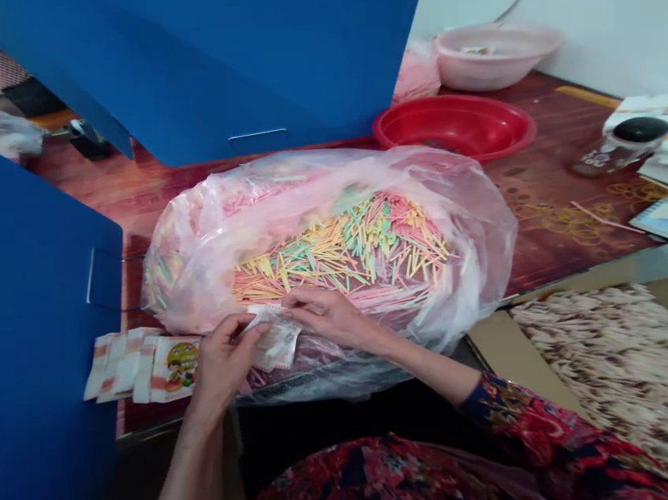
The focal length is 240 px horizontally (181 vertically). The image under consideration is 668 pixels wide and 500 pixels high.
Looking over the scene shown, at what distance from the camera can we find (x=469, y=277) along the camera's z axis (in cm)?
42.2

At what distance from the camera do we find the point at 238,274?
16.04 inches

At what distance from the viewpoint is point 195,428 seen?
0.719 feet

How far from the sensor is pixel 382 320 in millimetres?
392

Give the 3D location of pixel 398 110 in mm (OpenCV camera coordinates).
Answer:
(145, -427, 597)

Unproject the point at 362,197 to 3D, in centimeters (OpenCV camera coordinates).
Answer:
(5.1, -13.2, 47.5)

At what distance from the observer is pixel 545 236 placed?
500 millimetres

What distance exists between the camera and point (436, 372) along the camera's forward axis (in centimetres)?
26.5

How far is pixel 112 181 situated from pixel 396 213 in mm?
793

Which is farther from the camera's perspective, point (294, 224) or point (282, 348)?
point (294, 224)

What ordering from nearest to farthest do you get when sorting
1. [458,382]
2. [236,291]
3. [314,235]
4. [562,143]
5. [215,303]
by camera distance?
[458,382] < [215,303] < [236,291] < [314,235] < [562,143]

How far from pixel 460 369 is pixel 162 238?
0.485 meters

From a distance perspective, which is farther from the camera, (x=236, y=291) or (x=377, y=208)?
(x=377, y=208)

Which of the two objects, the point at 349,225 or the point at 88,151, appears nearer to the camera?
the point at 349,225

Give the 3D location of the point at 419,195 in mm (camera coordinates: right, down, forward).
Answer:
(154, -134, 478)

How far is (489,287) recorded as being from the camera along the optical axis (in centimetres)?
41.4

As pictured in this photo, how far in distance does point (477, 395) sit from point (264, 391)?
0.259 metres

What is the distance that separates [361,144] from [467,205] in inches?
16.31

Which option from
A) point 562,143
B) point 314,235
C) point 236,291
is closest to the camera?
point 236,291

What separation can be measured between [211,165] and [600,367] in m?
1.036

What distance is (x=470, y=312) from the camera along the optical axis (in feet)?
1.283

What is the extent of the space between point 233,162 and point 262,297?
1.740ft

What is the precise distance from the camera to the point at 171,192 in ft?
1.938
